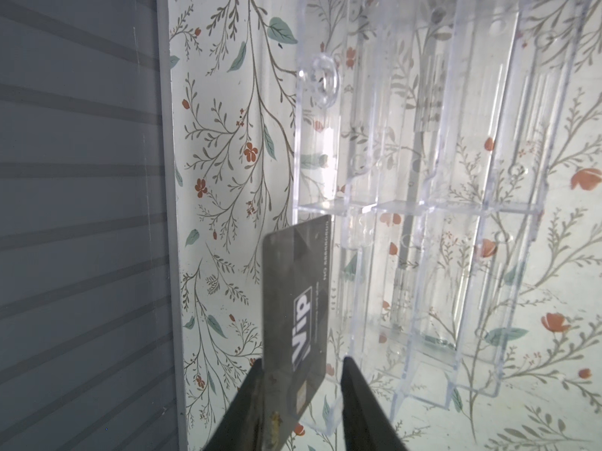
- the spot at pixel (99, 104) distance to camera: 25.6cm.
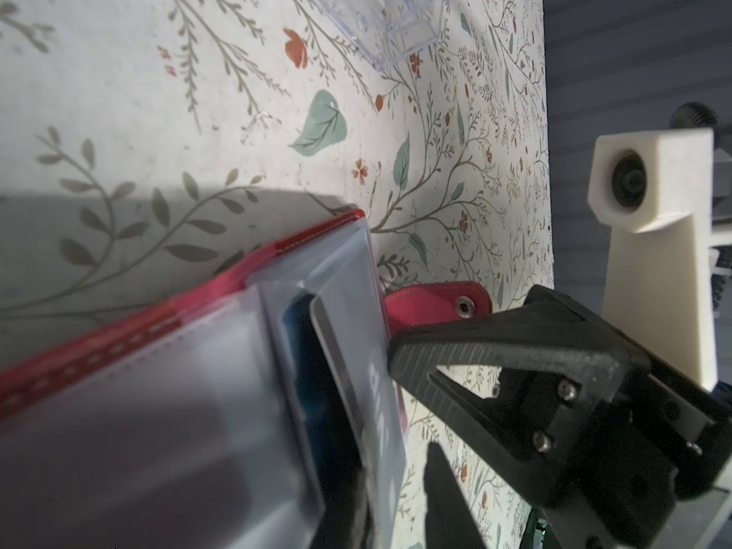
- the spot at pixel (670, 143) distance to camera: 9.8cm.
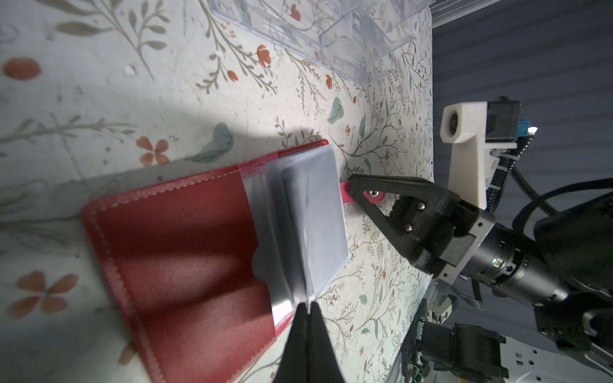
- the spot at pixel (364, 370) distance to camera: 26.0cm.
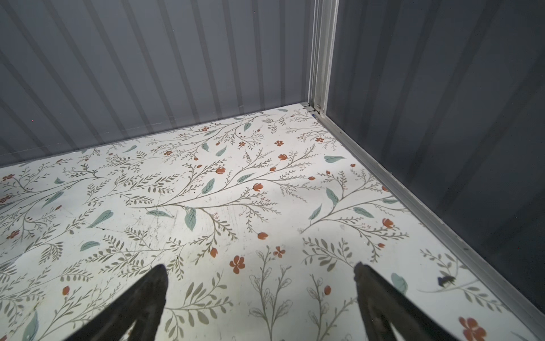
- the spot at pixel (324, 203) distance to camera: 24.9cm.
